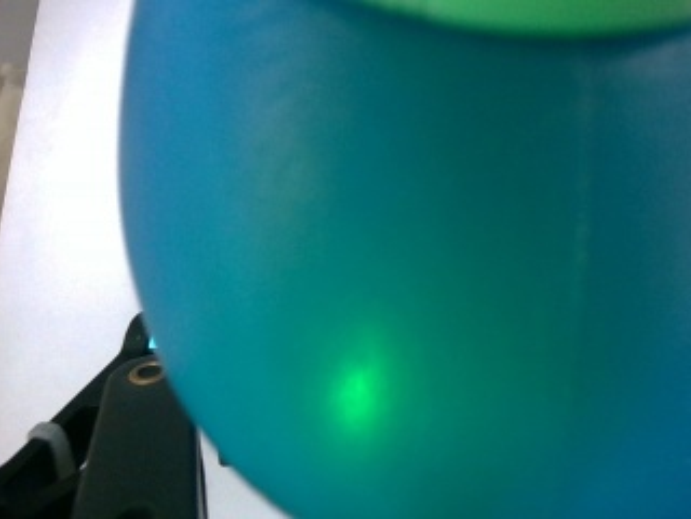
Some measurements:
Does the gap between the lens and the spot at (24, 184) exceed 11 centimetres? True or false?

true

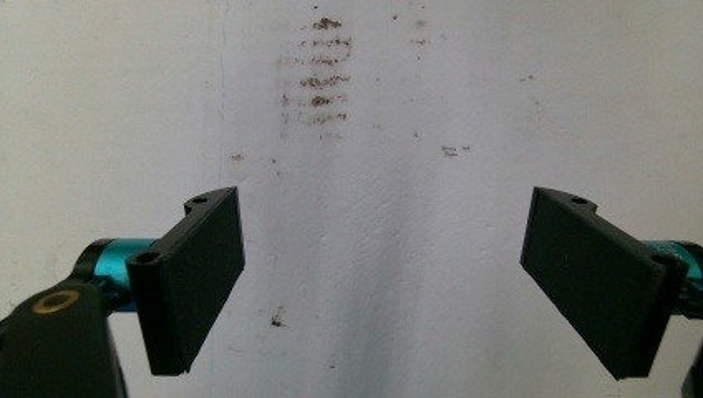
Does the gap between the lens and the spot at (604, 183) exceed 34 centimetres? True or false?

false

